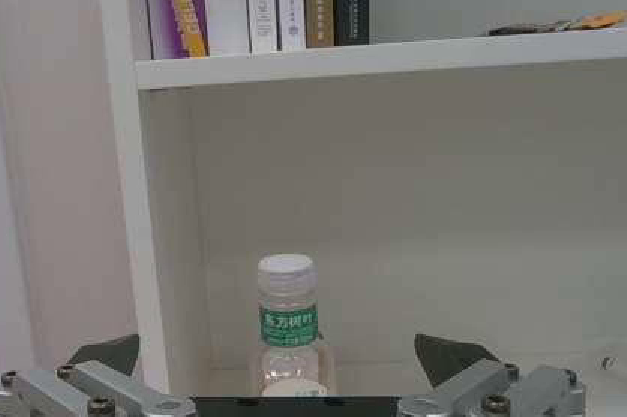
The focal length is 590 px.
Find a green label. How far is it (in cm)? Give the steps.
Position in the image: (294, 329)
Edges: (262, 328), (317, 325)
Size in the image = √((317 - 262)² + (328 - 325)²) = 55 px
Physical size ≈ 3.9 cm
Distance from the camera = focal length · physical size / size in the image = 590 · 3.9 / 55 = 41.8 cm
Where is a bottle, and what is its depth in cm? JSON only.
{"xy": [294, 366], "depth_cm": 40.9}
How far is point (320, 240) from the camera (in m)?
0.655
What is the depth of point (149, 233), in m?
0.410
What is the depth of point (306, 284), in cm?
40.7
